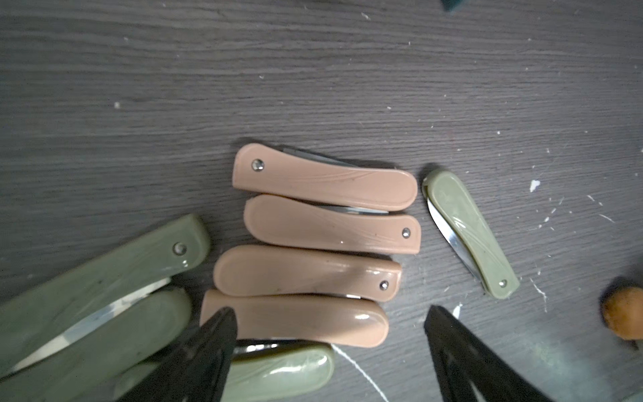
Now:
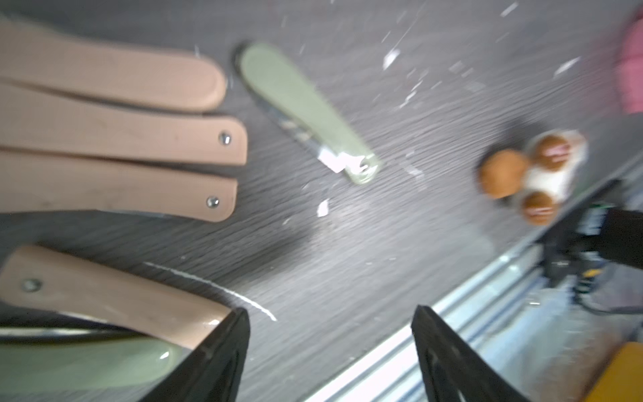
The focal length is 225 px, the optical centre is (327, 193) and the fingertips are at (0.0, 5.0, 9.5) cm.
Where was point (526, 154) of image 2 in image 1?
out of view
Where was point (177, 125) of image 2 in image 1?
[378, 222]
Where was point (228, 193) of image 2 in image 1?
[395, 279]
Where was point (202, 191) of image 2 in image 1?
[379, 276]
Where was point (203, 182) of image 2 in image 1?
[382, 268]
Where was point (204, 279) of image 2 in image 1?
[351, 359]
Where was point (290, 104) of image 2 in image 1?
[455, 214]
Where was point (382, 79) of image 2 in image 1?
[527, 201]
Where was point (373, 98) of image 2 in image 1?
[516, 217]
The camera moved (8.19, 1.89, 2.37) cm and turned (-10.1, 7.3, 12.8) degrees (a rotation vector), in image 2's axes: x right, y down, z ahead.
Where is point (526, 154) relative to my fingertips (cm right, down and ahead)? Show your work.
In image 1: out of view, so can't triangulate
Estimated depth ≈ 20.4 cm
Right of the camera ≈ 18.0 cm
Down from the camera ≈ -3.3 cm
Offset = (right, down, depth) - fingertips = (18.0, -3.3, 20.4) - (0.0, 5.0, 9.5) = (18.0, -8.3, 10.9) cm
Between the fingers? no
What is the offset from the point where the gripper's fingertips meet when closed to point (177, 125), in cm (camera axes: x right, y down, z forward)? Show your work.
In image 1: (378, 222)
Lens distortion: small
With the camera's turn undone = (378, 222) rotated by (10.1, -7.3, -12.8) degrees = (349, 174)
Parallax in x = 349 - 177 = 172 px
Pixels from centre = 349 - 327 = 22 px
Depth = (focal length × move right - pixels from centre × move ahead) / parallax = (225 × 8.19 - 22 × 2.37) / 172 = (1842.75 - 52.14) / 172 = 1790.61 / 172 = 10.4 cm
Right of the camera = (x - centre x) × depth / focal length = (177 - 327) × 10.4 / 225 = -6.9 cm
Down from the camera = (y - centre y) × depth / focal length = (125 - 193) × 10.4 / 225 = -3.1 cm
Offset = (right, down, depth) - fingertips = (-6.9, -3.1, 10.4) - (0.0, 5.0, 9.5) = (-6.9, -8.1, 0.9) cm
Between the fingers? no
